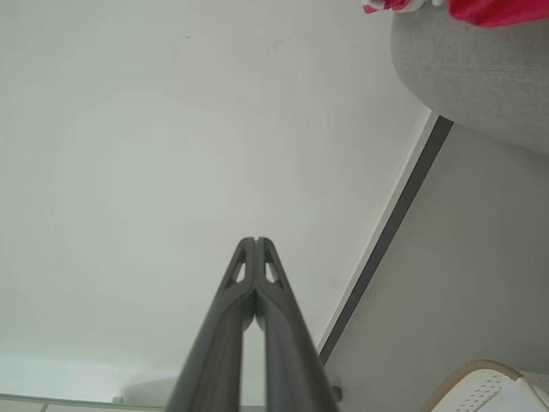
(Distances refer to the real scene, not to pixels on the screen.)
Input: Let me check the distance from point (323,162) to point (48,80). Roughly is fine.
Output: 0.57 metres
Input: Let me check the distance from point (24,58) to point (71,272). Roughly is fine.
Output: 0.51 metres
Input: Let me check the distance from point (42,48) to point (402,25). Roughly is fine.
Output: 0.58 metres
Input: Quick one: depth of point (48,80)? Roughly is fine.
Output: 0.51 metres
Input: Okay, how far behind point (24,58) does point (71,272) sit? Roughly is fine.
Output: 0.22 metres
